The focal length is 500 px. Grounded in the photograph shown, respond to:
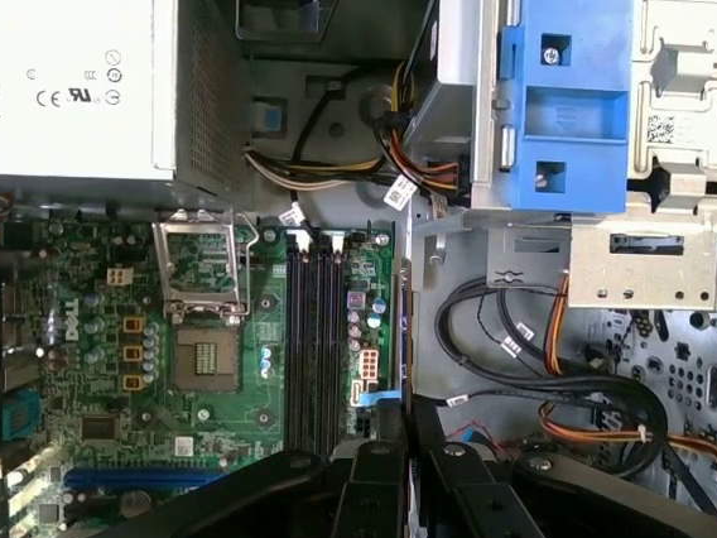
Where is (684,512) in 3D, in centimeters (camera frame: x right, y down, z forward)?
(5.8, 4.3, 8.6)

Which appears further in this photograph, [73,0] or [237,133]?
[237,133]

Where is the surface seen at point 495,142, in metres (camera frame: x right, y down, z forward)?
(0.049, -0.045, 0.178)

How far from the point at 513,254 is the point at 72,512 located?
0.319 meters

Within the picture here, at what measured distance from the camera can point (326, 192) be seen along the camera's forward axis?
0.330 meters

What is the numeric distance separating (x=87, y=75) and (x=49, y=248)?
18.1cm

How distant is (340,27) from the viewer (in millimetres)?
258

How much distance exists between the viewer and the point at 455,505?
3.67 inches

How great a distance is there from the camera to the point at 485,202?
7.06 inches

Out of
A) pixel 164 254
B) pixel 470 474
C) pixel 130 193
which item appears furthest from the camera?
pixel 164 254

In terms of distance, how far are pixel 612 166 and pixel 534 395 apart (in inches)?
7.32

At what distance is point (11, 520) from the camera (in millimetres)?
321

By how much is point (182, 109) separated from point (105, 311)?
18.6 centimetres

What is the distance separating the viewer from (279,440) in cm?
32.7

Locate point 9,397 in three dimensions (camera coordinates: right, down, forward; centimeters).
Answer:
(-20.8, 7.6, 29.8)

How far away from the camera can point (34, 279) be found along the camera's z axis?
316mm

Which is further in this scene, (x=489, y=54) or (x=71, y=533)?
(x=71, y=533)

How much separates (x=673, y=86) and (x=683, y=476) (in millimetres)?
171

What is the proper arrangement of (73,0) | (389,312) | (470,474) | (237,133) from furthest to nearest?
(389,312) > (237,133) > (73,0) > (470,474)

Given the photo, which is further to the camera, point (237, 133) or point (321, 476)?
point (237, 133)

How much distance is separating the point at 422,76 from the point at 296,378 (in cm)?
19.6

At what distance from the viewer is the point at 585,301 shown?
181mm

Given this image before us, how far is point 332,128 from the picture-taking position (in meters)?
0.329
